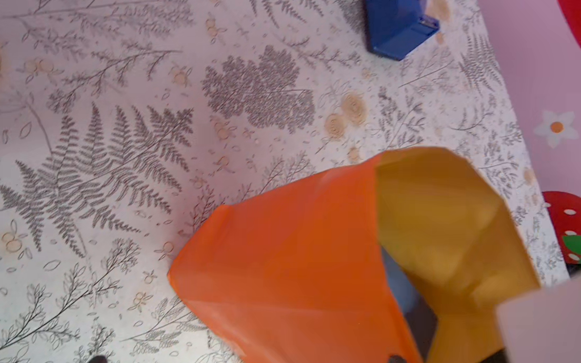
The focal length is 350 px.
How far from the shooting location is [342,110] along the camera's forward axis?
409mm

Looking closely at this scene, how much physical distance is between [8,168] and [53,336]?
11.0 centimetres

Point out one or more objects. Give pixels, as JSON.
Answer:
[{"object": "paper", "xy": [294, 278]}]

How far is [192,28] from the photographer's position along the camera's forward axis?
31.4 cm

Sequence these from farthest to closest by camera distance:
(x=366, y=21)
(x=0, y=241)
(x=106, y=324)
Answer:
(x=366, y=21)
(x=106, y=324)
(x=0, y=241)

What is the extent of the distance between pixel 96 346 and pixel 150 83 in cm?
19.2

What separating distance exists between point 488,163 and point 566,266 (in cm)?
29.0

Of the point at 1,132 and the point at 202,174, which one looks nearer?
the point at 1,132

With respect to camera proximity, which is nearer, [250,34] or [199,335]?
[199,335]

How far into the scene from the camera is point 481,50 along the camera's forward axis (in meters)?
0.62

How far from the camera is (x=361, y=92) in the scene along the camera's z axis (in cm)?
43.2

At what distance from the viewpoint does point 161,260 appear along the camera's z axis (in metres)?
0.27

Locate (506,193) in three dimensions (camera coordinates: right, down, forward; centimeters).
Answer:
(32.4, 1.6, 58.1)

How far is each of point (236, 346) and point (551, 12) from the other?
27.06 inches

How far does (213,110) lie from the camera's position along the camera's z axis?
1.032 feet

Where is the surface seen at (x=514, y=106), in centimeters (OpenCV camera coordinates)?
(40.1, -12.9, 69.0)

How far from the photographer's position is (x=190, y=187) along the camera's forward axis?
0.959 ft

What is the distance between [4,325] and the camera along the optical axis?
0.684 ft
